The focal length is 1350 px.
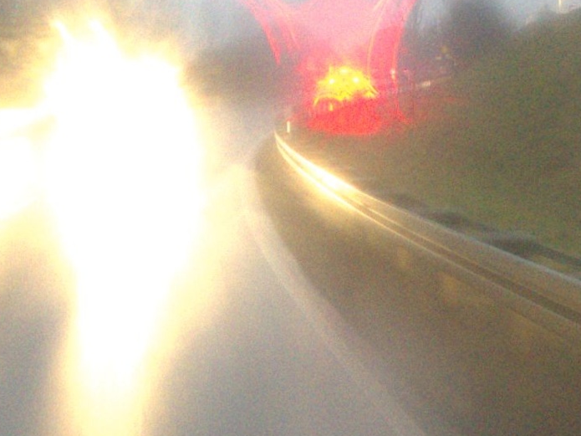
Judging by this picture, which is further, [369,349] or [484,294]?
[484,294]

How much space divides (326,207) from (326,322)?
405 inches

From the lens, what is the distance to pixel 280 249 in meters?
14.7

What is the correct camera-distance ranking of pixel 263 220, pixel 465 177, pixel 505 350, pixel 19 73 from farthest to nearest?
pixel 19 73, pixel 465 177, pixel 263 220, pixel 505 350

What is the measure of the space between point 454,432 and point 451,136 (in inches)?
933

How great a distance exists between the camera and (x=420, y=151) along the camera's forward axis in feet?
106

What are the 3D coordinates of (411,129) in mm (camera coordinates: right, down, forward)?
(3450, -2433, 39271)

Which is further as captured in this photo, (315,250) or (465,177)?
(465,177)

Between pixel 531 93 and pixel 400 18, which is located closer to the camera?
pixel 531 93

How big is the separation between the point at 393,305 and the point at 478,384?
3056 millimetres

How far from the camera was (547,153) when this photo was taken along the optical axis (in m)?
21.2

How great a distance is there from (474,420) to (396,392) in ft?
1.74

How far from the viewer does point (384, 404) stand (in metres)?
7.44

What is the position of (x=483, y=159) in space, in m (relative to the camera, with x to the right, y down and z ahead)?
(3.35, -0.99, 24.14)

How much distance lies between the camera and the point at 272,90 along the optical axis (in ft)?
79.4

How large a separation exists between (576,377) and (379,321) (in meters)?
2.22

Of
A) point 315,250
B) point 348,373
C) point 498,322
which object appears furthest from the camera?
point 315,250

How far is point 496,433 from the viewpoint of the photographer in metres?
7.11

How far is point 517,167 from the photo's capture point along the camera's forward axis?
21534mm

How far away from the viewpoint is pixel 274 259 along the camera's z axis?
13807 mm

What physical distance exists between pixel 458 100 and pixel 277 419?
95.9 feet

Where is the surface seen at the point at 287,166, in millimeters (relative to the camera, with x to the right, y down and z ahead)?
(-58, -865, 24262)

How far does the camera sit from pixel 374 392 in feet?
25.7
